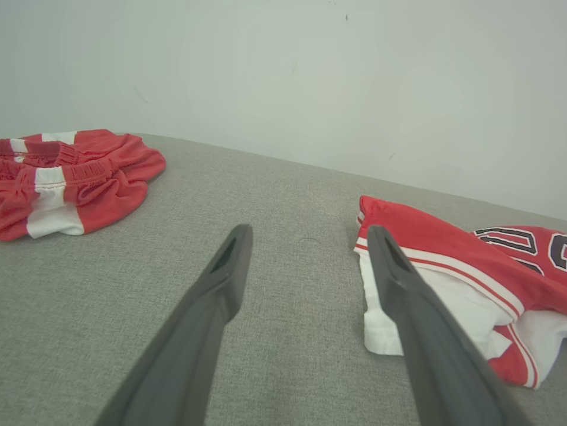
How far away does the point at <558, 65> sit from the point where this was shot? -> About 572 millimeters.
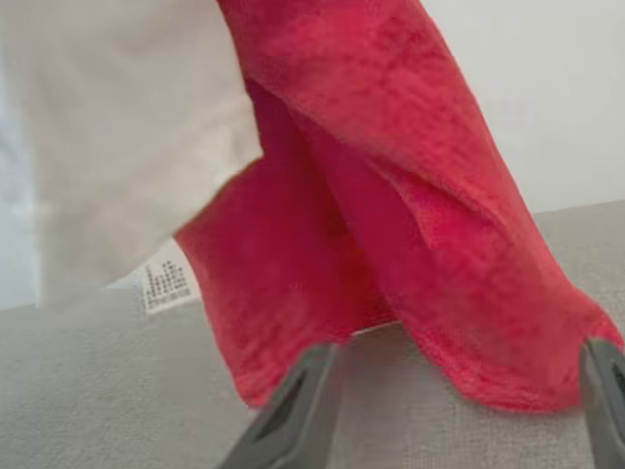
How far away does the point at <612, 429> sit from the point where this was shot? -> About 77 millimeters.
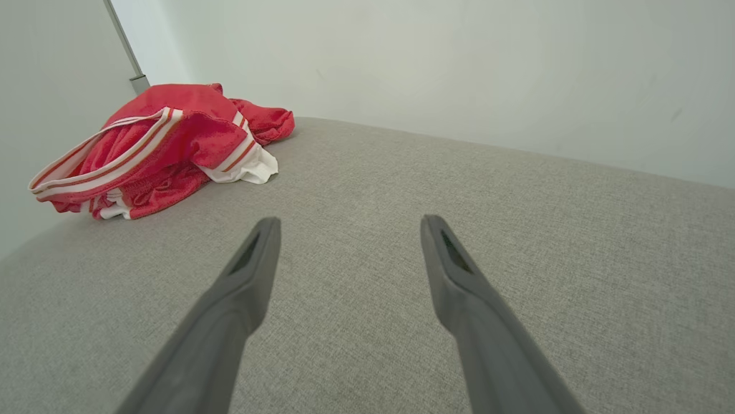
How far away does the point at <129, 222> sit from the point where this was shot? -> About 353 millimeters.
